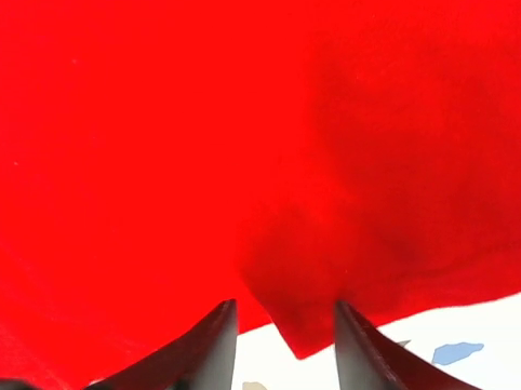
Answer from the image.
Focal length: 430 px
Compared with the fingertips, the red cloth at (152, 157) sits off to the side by 4.2cm left.
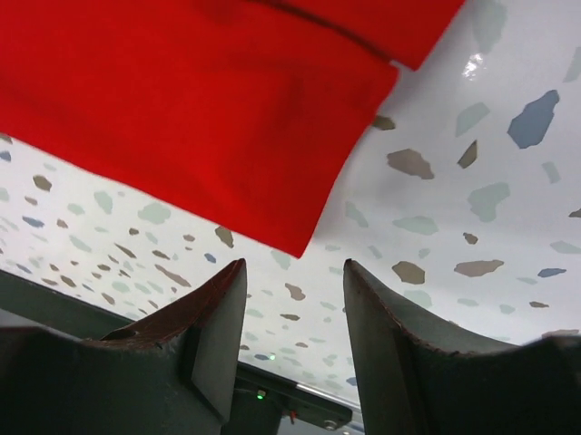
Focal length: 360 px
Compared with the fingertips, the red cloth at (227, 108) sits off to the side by 2.7cm left.
